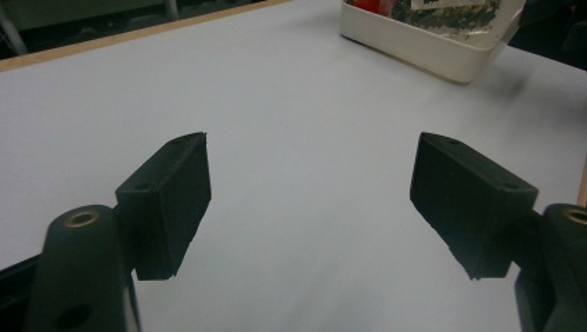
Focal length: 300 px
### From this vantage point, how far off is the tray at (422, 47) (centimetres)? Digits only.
39.4

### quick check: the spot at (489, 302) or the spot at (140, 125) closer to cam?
spot at (489, 302)

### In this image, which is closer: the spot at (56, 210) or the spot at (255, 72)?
spot at (56, 210)

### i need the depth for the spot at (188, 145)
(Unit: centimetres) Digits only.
9.3

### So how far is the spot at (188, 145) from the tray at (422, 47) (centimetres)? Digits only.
39.3

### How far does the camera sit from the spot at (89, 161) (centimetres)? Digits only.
23.8

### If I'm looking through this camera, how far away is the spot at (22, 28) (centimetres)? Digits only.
128.7

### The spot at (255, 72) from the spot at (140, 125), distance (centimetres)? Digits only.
15.2

